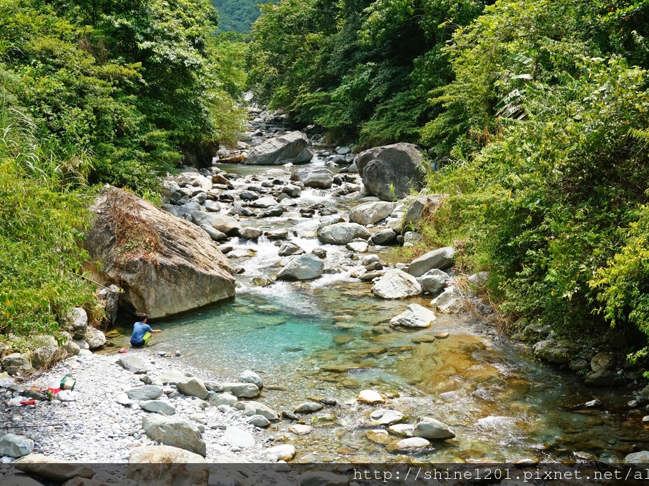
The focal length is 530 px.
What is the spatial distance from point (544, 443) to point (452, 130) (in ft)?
40.9

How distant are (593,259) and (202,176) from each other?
14.8 m

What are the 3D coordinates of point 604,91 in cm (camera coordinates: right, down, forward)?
(325, -177, 620)

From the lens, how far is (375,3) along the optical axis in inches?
870

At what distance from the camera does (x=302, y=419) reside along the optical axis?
219 inches

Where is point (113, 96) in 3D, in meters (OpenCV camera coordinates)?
(-4.87, -3.39, 12.32)

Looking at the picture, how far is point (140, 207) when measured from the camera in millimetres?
9069

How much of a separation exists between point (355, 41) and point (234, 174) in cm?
1021

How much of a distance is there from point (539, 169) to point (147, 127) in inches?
381

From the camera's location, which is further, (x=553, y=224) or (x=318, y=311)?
(x=318, y=311)

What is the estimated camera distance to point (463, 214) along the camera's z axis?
9620 mm

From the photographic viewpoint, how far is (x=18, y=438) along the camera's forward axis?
13.7ft

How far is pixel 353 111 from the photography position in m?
25.9

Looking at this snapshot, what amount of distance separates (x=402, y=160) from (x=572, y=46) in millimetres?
8088

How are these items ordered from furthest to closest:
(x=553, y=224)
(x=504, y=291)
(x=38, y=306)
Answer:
1. (x=504, y=291)
2. (x=553, y=224)
3. (x=38, y=306)

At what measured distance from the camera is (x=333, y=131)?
28.9 metres

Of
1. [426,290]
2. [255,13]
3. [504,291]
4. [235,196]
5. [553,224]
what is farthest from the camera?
[255,13]

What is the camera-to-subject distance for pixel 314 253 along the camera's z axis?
1184cm

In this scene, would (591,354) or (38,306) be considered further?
(591,354)

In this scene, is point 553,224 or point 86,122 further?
point 86,122

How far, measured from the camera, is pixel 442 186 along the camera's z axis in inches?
463

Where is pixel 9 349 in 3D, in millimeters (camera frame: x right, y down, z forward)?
(-3272, 1105, 5557)

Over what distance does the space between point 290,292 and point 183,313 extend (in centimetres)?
212
